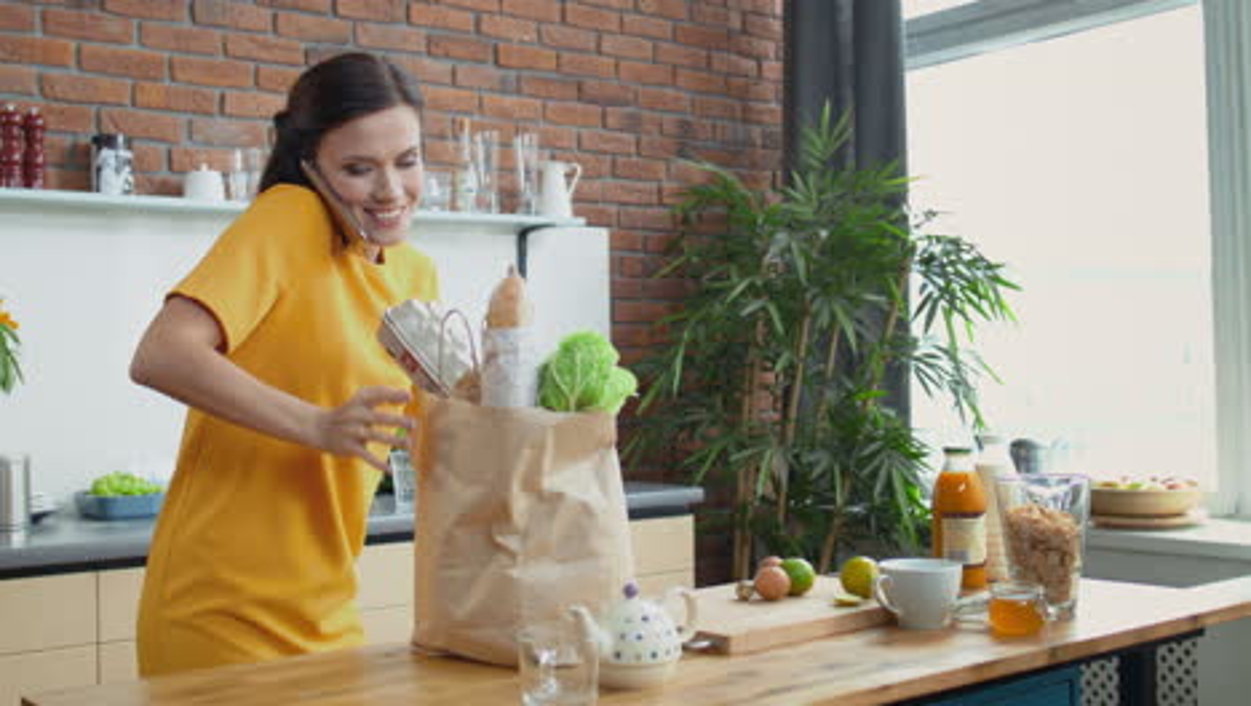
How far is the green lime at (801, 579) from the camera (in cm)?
197.7
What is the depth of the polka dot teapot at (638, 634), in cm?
148.9
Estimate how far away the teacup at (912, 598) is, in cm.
182.1
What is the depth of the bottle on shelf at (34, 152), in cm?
340.0
